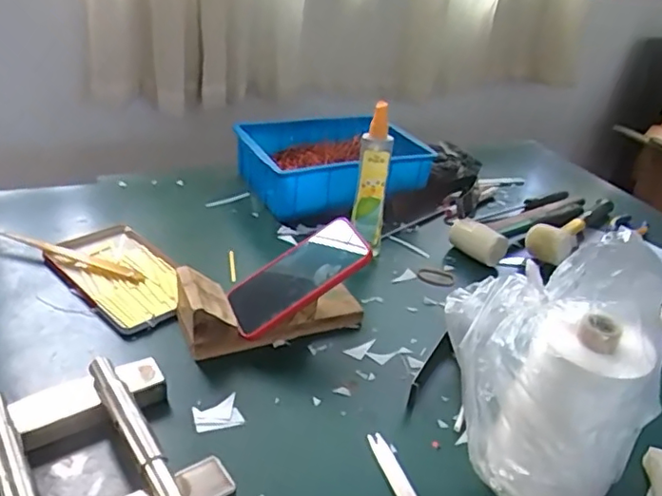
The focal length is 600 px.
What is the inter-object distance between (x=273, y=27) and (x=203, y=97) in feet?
0.635

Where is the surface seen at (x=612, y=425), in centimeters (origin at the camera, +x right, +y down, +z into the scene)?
(21.4, 13.5, 45.7)

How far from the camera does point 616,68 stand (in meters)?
2.037

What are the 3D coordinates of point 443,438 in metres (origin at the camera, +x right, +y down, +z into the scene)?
(0.110, 0.186, 0.583)

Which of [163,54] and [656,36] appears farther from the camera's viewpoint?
[656,36]

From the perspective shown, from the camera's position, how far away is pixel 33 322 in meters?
0.645

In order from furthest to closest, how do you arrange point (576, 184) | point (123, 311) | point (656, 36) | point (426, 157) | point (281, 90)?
point (656, 36) → point (281, 90) → point (576, 184) → point (426, 157) → point (123, 311)

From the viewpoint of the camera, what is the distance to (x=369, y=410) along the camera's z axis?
0.601 metres

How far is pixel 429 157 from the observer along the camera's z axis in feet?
3.113

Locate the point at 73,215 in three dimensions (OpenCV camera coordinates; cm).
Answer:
(-38.5, -4.9, 89.8)

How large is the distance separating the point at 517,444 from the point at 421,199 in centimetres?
55.9

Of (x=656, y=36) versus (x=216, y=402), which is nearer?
(x=216, y=402)

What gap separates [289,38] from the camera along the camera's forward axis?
46.17 inches

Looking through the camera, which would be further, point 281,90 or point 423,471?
point 281,90

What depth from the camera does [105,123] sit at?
115.1 centimetres

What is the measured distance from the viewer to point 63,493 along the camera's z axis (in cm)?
49.0

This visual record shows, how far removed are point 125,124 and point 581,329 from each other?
959mm

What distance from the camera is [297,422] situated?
0.581 m

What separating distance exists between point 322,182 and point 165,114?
47.0cm

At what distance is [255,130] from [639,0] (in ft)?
5.141

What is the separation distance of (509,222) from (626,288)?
48.5 centimetres

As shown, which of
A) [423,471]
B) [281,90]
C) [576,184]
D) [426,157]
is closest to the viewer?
[423,471]

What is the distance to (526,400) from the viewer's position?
1.615 ft
